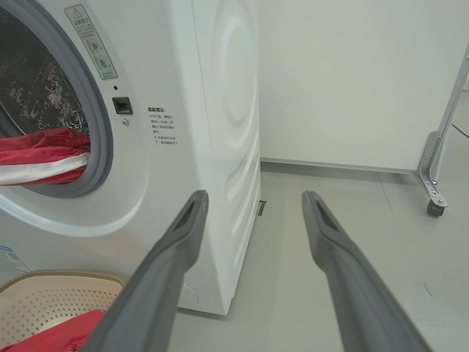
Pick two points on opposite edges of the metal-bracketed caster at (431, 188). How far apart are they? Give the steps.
Real size ≈ 25.6 cm
Endpoints: (426, 141), (434, 215)
Size in the image = √((434 - 426)² + (215 - 141)²) = 74 px
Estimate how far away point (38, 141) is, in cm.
38.5
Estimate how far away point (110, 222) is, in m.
0.430
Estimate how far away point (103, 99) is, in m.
0.304
